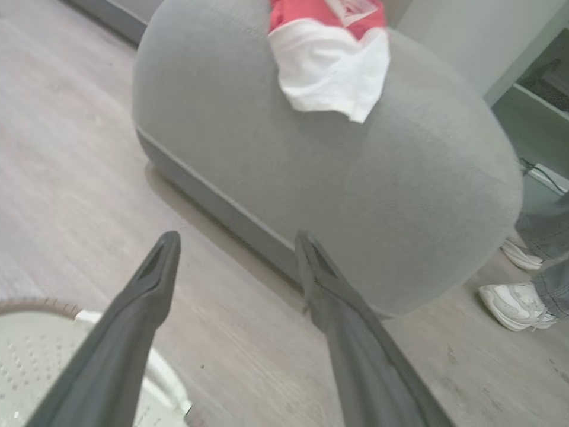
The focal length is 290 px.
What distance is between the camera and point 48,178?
18.03 inches

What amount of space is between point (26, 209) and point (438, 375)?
0.782 m

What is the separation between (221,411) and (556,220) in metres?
1.096

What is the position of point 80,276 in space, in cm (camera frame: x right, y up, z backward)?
(-29.1, -9.2, -38.1)

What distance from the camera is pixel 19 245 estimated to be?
14.36 inches

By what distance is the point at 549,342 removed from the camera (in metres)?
0.845

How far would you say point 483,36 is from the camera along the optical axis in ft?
4.816

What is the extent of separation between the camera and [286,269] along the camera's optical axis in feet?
1.650

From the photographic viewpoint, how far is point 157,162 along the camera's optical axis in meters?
0.505

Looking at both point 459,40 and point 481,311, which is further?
point 459,40

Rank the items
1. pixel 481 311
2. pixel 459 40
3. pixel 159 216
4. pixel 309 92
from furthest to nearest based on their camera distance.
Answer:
pixel 459 40
pixel 481 311
pixel 159 216
pixel 309 92

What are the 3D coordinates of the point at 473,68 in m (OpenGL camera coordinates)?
(0.958, 0.740, -1.550)

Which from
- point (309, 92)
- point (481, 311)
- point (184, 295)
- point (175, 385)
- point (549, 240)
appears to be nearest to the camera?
point (175, 385)

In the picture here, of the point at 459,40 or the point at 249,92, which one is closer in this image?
the point at 249,92

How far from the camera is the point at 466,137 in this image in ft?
1.097

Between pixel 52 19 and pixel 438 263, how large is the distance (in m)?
1.312

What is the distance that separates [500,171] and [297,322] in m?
0.354

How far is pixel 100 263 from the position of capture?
1.335 feet

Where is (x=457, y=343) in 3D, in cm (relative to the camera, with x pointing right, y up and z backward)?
(37.0, -28.0, -67.4)

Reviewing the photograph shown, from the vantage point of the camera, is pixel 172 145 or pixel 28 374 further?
pixel 172 145

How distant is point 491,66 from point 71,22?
6.193 ft

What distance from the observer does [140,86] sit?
43.4 cm

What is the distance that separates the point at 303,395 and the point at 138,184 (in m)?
0.465
